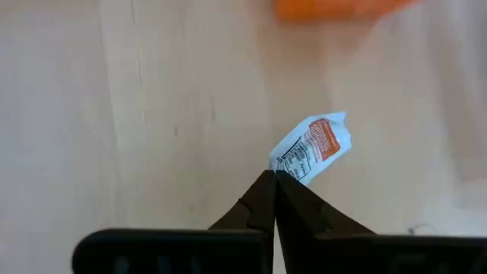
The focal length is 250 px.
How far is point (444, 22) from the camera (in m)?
0.199
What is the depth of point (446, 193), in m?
0.187
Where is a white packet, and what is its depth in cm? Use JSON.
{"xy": [316, 141], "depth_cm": 11.5}
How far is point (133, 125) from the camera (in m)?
0.141
